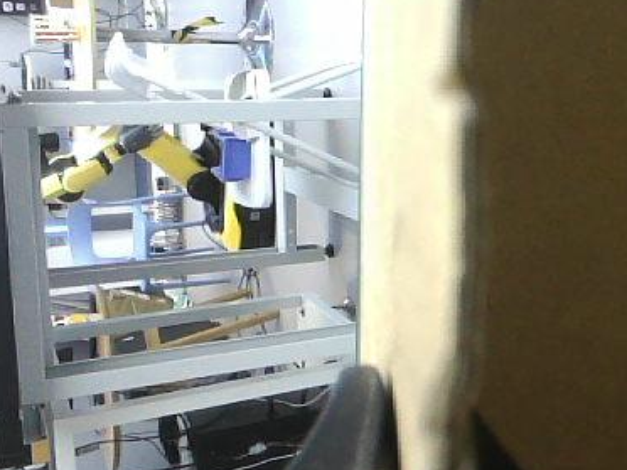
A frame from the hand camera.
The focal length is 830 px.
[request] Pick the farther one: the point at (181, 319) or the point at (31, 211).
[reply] I think the point at (181, 319).
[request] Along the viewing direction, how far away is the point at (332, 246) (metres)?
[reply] Depth: 3.23m.
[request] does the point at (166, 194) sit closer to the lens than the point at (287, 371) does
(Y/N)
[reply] N
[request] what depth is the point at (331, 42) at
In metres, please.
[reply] Somewhere near 3.02m.
